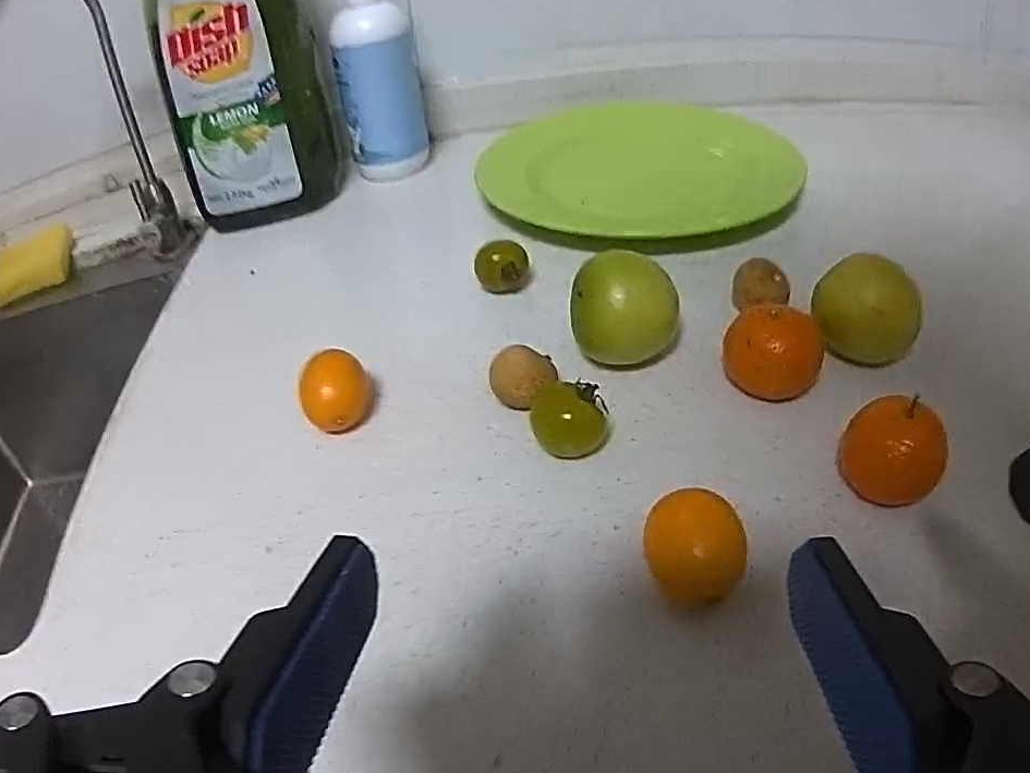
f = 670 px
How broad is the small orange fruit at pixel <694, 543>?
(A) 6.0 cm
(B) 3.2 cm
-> B
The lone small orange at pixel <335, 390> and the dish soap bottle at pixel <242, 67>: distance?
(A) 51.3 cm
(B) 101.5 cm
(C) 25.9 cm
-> C
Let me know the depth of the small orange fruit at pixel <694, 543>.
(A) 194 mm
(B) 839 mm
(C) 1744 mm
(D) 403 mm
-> A
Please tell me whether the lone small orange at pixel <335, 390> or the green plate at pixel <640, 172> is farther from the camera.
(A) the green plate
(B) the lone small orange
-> A
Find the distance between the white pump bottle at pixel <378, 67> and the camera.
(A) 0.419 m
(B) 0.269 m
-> A
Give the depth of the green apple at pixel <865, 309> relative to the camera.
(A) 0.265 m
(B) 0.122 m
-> A
